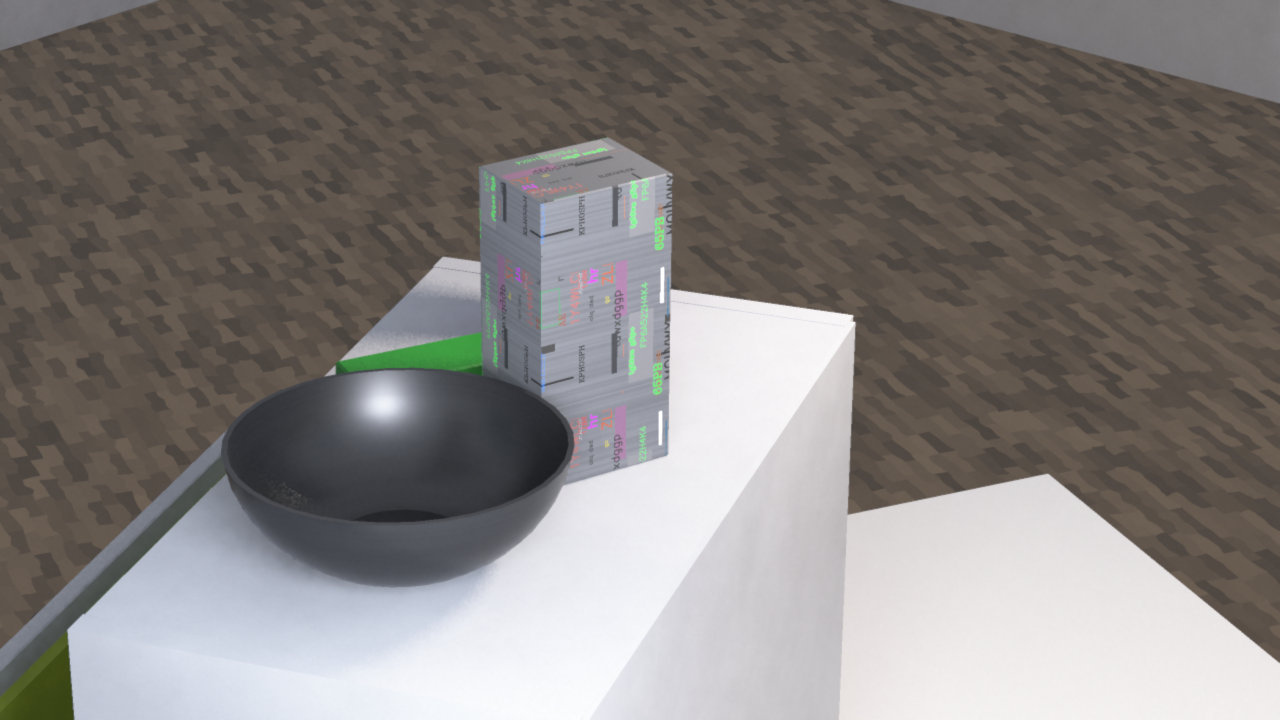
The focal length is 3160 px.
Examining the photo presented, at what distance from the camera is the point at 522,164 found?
1.649 metres

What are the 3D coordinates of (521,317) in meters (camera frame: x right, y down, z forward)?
(-0.062, -0.022, 1.645)

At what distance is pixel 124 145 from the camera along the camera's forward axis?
16.836ft

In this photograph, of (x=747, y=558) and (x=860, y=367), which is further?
(x=860, y=367)

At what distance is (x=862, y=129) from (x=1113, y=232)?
22.10 inches

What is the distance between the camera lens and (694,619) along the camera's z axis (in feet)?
5.309

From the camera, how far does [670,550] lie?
1.613 m

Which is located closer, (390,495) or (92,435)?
(390,495)

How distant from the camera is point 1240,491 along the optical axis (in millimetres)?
4057

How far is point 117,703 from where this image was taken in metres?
1.542

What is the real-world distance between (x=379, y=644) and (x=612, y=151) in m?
0.307

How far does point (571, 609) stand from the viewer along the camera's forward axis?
1557 millimetres

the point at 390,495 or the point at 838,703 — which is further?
the point at 838,703

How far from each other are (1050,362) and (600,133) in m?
1.085

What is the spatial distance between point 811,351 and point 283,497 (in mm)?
362

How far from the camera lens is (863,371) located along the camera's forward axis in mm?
4375

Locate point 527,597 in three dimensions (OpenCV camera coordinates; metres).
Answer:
(-0.056, 0.118, 1.567)
